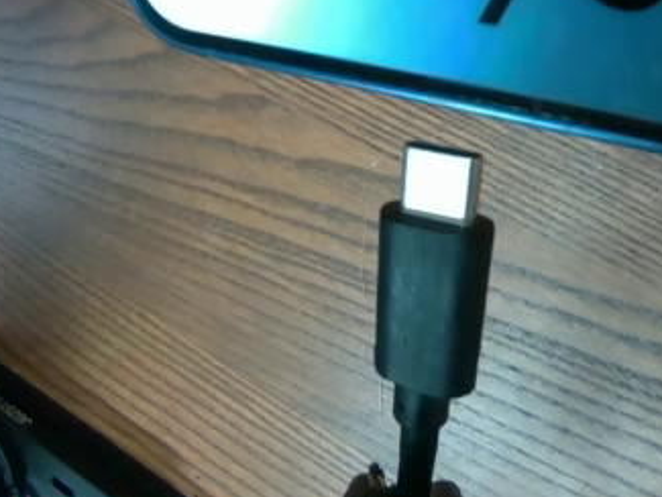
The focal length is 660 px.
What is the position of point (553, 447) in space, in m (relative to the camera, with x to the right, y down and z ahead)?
(0.081, 0.072, 0.229)

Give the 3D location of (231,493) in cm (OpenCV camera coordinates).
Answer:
(-4.6, 11.7, 32.0)

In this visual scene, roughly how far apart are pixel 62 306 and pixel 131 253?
61mm

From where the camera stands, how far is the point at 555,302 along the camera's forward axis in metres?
0.217

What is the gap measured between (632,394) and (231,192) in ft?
0.563

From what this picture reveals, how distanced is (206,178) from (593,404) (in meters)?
0.175

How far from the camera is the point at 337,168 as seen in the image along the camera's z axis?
0.249 metres

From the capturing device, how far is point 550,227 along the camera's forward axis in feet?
0.695

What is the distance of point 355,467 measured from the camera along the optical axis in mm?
276

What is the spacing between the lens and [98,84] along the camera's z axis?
30.0cm

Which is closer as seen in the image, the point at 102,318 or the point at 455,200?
the point at 455,200

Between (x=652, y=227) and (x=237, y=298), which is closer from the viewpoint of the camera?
(x=652, y=227)

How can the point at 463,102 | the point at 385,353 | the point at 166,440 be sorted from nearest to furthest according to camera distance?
the point at 463,102
the point at 385,353
the point at 166,440

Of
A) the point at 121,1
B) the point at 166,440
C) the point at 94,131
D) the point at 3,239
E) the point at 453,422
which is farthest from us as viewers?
the point at 3,239

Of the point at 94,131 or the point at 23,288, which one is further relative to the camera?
the point at 23,288

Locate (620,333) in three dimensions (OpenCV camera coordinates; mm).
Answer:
(96, 28, 207)

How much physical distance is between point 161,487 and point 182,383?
0.203 feet

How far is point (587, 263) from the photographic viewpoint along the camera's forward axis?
0.682 ft

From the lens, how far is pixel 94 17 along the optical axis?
0.292 meters

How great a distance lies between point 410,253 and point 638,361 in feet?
0.531

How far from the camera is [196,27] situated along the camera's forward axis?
69 millimetres

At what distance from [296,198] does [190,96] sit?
6.1 centimetres

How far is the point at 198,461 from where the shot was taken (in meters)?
0.325
